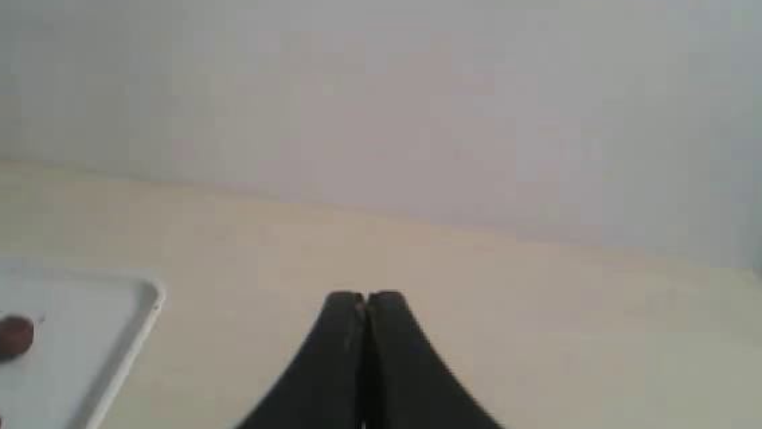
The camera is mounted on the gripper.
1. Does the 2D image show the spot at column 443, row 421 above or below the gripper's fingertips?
below
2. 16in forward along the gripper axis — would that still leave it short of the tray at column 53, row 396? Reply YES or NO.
NO
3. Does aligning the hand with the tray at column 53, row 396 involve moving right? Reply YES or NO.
NO
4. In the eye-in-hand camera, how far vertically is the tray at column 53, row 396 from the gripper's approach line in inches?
down by 7.8
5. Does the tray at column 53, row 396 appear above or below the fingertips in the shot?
below
